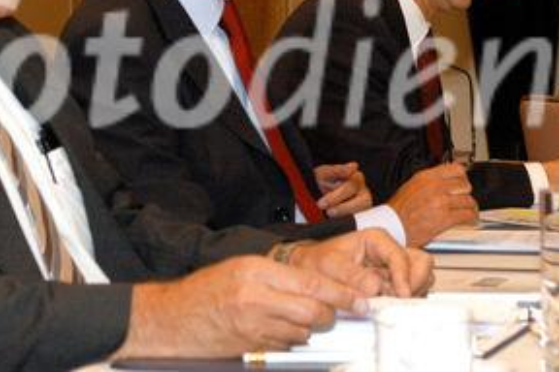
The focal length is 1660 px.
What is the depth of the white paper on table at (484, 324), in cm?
203.5
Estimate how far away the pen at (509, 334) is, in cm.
199.1
